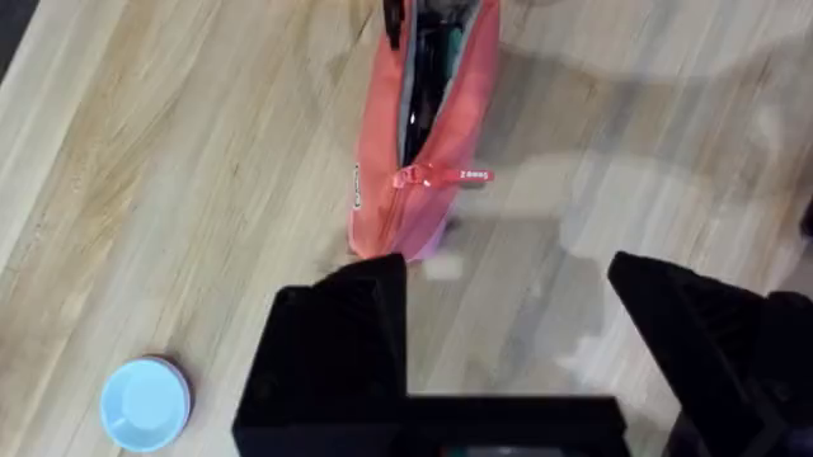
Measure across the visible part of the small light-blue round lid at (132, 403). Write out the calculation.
True size ≈ 8.6 cm
Edge pixels: (99, 403), (192, 403)
Size in the image = 192 − 99 = 93 px
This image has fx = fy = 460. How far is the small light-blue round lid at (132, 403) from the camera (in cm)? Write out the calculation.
Distance = focal length × true size / size in the image = 460 × 8.6 / 93 = 42.5 cm
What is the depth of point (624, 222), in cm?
39.3
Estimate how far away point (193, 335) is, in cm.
42.2
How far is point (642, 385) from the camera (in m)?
0.385
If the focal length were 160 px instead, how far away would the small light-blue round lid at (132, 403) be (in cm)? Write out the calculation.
Distance = focal length × true size / size in the image = 160 × 8.6 / 93 = 14.8 cm
